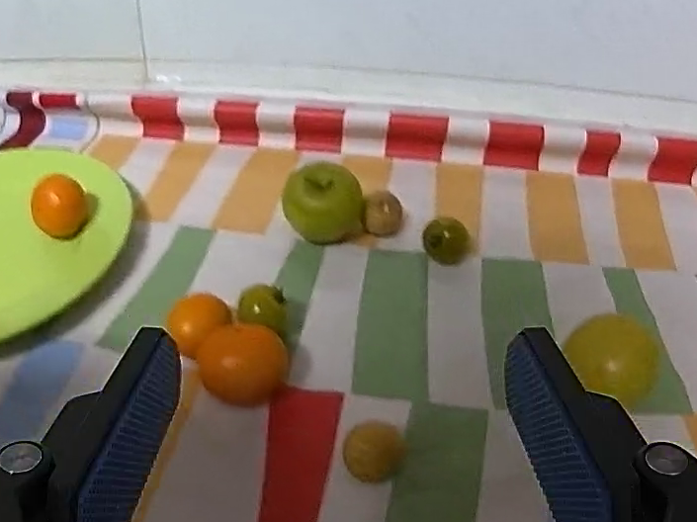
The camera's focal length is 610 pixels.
Operator: Would the green apple seen at (324,199) make it through a 8 cm-wide passage?
Robot: Yes
Operator: How far into the scene is the green apple seen at (324,199), counting from the camera? Reply in plain English.
Robot: Depth: 35.8 cm.
Operator: What is the depth value of the small orange seen at (242,359)? Reply in plain English.
Robot: It's roughly 26.2 cm from the lens.
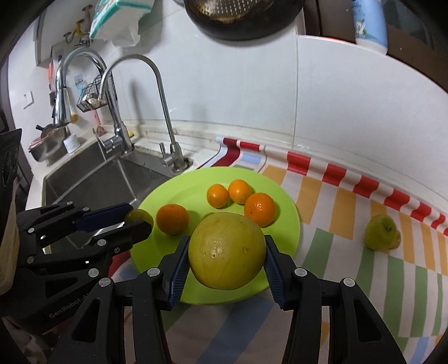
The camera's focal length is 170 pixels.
Operator: Would the large yellow-green citrus seen at (227,245) make it through a 10 cm-wide passage?
Robot: Yes
Operator: How far into the scene is the large yellow-green citrus seen at (227,245), counting from the camera? Reply in plain English.
Robot: Depth: 8.7 cm.
Operator: What is the depth value of the green plate seen at (187,190)? Reply in plain English.
Robot: It's roughly 26.8 cm from the lens.
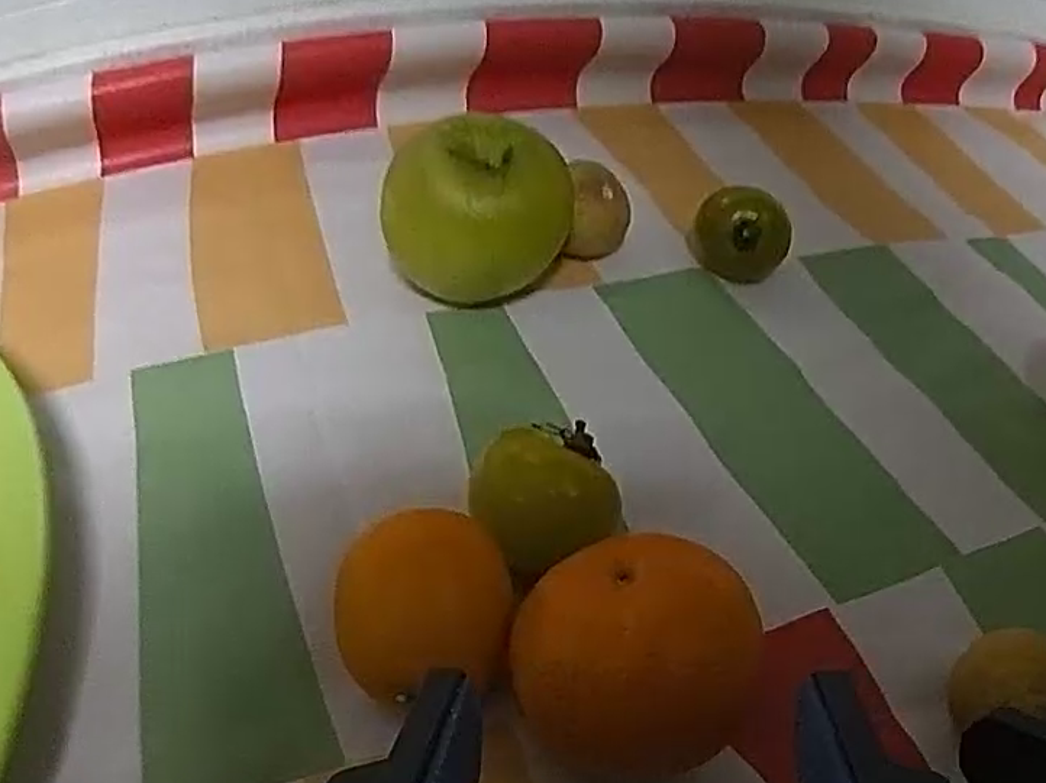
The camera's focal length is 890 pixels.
Operator: Would the big orange seen at (633,647) make it through a 5.8 cm-wide passage?
Robot: Yes
Operator: How far into the scene is the big orange seen at (633,647), counting from the camera? Reply in plain English.
Robot: Depth: 13.1 cm.
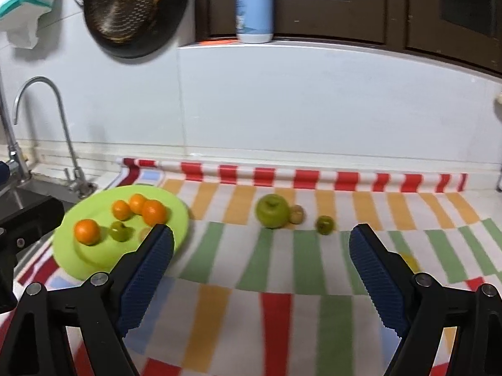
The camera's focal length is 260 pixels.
Operator: How far into the scene is the lime-green plate seen at (80,259), counting from the camera? Reply in plain English.
Robot: Depth: 26.1 cm.
